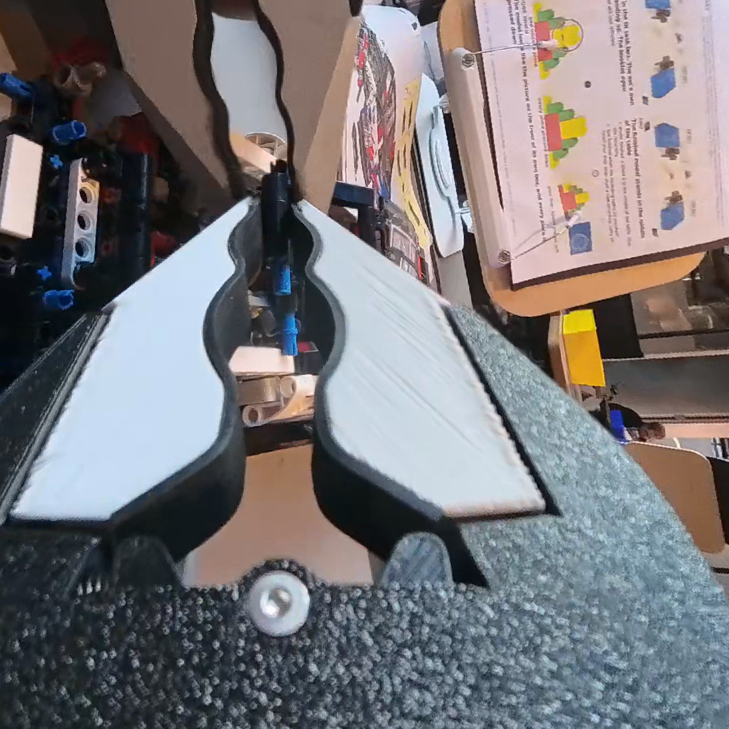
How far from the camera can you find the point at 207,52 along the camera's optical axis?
0.440ft

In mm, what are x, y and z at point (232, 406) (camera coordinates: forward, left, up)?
(78, 20, -5)

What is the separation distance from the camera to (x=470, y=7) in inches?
18.50

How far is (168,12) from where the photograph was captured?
120 millimetres

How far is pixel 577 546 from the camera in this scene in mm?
70

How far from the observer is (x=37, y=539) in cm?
6.1

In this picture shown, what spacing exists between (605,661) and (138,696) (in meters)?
0.041

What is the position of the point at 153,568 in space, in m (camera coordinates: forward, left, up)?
(0.060, 0.023, -0.021)

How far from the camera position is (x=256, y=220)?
4.78 inches

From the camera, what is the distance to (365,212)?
0.215 metres

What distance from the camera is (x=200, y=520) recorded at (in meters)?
0.073

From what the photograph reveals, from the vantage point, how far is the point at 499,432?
0.265ft

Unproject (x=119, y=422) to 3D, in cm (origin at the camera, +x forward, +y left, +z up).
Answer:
(7.3, 3.5, -0.7)
